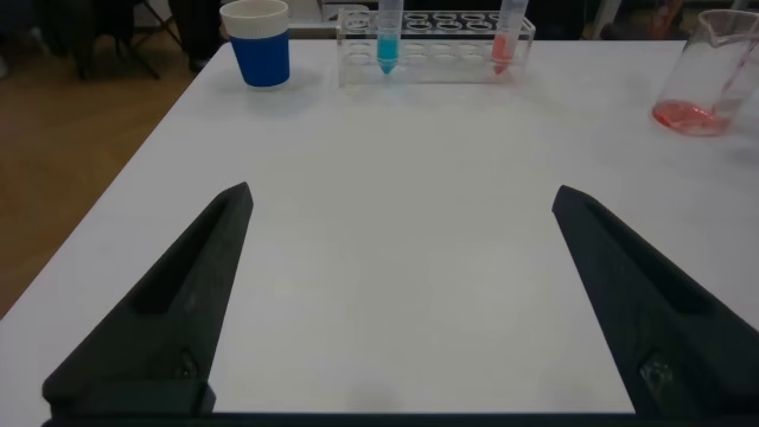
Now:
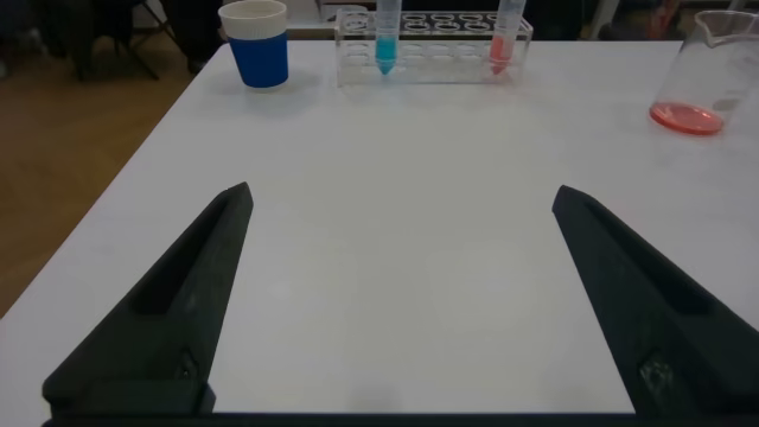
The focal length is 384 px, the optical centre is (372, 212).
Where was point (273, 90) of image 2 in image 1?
[275, 89]
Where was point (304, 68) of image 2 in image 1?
[305, 67]
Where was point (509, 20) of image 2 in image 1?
[511, 20]
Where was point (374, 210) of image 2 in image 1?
[375, 210]
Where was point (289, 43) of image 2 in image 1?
[291, 42]
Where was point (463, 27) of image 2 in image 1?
[465, 27]
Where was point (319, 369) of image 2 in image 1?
[321, 369]
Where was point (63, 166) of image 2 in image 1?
[64, 165]
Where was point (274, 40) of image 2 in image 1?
[276, 39]
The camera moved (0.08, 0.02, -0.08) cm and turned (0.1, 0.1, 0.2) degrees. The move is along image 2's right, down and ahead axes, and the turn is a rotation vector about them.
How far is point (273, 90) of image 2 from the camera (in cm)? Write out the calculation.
Match in image 1: (275, 89)
Lens distortion: small
Without the rotation = (275, 89) rotated by (-0.1, -0.1, -0.2) degrees = (274, 90)
Disparity in x = 274 - 273 = 1 px, too small to triangulate
Depth by eye ~ 48.4 cm
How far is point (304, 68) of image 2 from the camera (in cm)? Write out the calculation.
Match in image 1: (305, 67)
Lens distortion: small
Without the rotation = (305, 67) rotated by (-0.1, -0.1, -0.2) degrees = (304, 68)
Disparity in x = 304 - 304 = 0 px, too small to triangulate
Depth by eye ~ 53.5 cm
